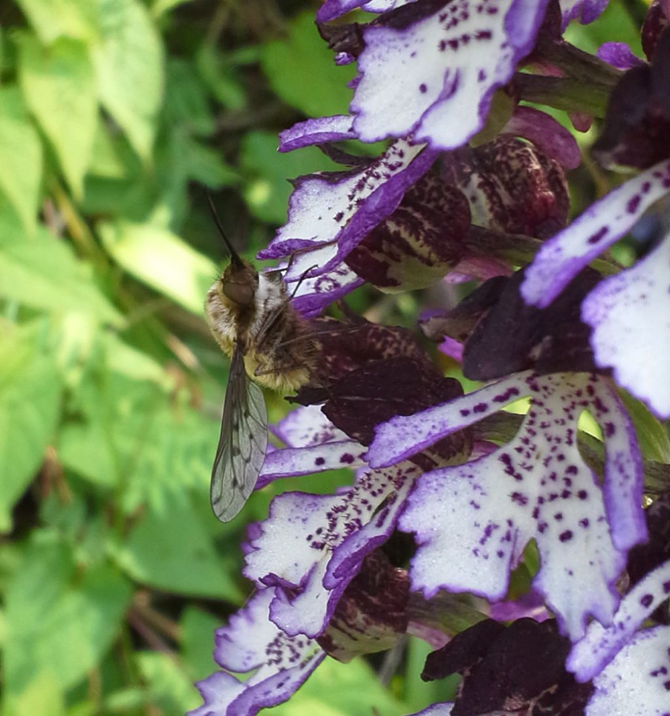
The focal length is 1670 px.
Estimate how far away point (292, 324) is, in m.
0.098
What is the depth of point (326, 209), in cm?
8.7
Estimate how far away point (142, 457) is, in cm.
16.3
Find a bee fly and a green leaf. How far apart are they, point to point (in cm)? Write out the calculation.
Bee fly: at (256, 360), depth ≈ 9.9 cm
Green leaf: at (61, 99), depth ≈ 15.7 cm
Offset in the image plane ≈ 3.2 cm
Depth offset = 15.7 − 9.9 = 5.8 cm
Total distance = √(offset in the image plane² + depth offset²) = √(3.2² + 5.8²) = 6.6 cm
